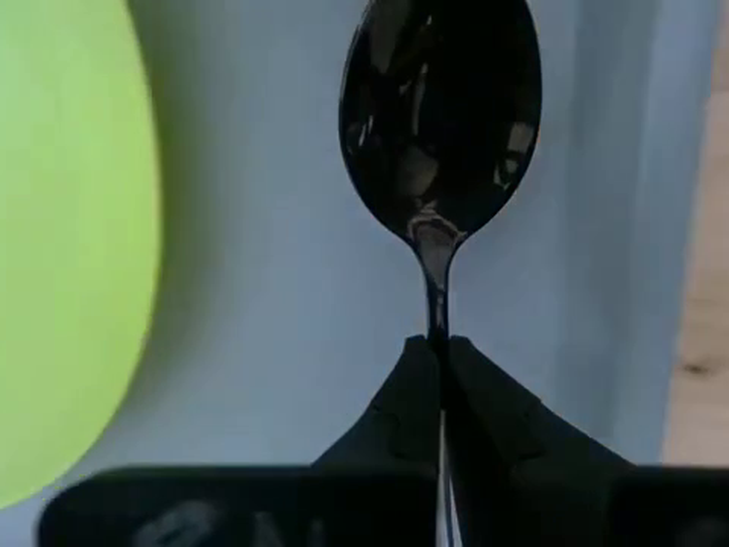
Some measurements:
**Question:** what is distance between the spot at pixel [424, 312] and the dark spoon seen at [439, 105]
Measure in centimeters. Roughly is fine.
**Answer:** 5 cm

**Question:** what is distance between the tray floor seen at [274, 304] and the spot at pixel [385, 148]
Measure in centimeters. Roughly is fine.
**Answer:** 6 cm

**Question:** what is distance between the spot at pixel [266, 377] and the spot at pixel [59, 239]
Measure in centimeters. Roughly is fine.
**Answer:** 7 cm

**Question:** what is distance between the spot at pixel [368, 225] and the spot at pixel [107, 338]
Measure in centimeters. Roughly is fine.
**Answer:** 8 cm

